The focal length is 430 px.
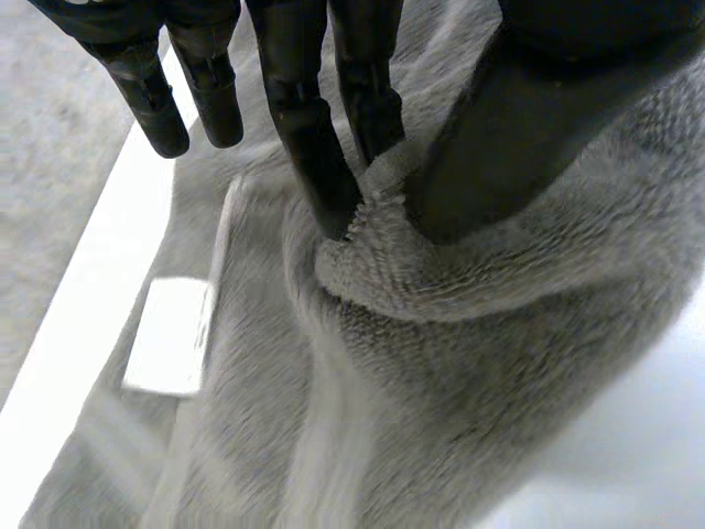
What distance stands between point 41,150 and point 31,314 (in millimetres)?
203

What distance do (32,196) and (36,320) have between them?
14.8 cm

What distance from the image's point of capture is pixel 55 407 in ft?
1.253

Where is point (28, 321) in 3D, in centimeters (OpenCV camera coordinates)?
(-37.1, 6.0, 48.8)

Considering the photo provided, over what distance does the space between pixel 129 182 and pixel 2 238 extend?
0.484 ft

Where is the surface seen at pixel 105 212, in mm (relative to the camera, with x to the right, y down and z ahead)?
(-310, -70, 536)

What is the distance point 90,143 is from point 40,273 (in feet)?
0.619

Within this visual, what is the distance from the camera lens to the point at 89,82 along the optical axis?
0.590 metres

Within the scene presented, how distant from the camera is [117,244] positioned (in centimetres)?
47.2

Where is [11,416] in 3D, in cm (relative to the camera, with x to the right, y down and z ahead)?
(-34.2, 14.8, 42.9)

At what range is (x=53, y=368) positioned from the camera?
42.1 centimetres

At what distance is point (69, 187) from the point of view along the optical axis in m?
0.548

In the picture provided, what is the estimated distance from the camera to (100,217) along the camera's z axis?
0.536m

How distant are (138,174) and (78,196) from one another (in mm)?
96

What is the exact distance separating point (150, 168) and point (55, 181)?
0.425 ft

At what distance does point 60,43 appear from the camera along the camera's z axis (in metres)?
0.571

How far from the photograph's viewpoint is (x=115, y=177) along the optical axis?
22.47 inches

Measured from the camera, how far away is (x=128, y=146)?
598 millimetres
